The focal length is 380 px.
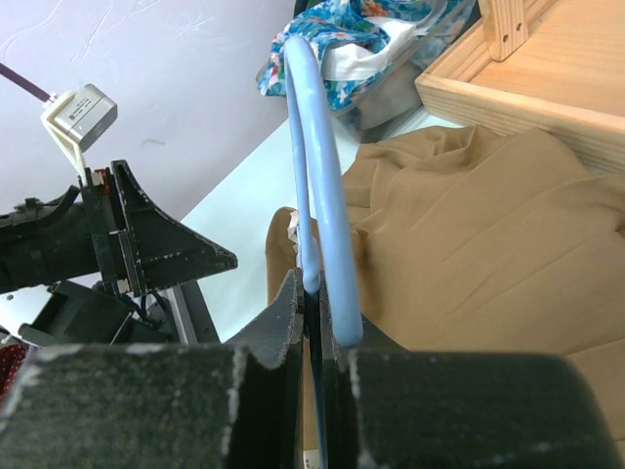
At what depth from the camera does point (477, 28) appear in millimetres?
441

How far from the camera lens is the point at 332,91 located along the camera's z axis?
1.564 feet

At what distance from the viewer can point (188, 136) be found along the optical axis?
2.210 feet

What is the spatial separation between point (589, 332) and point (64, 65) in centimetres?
69.7

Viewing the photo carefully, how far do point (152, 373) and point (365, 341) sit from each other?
5.5cm

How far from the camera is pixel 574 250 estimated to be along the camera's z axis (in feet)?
0.81

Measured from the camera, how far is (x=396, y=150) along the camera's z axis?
43.5 cm

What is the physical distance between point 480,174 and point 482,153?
0.05m

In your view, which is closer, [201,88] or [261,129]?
[201,88]

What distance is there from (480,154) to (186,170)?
20.67 inches

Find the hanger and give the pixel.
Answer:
(322,195)

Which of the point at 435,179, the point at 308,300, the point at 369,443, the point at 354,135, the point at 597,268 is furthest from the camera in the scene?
the point at 354,135

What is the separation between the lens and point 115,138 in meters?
0.63

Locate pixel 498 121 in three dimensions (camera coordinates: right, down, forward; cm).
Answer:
(18.0, -11.4, 37.6)

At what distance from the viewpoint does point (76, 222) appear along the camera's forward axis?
10.54 inches

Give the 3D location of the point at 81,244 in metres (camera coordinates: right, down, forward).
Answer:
(-0.168, 0.006, 0.270)

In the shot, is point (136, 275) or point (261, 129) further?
point (261, 129)

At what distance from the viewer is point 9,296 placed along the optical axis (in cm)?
37.0
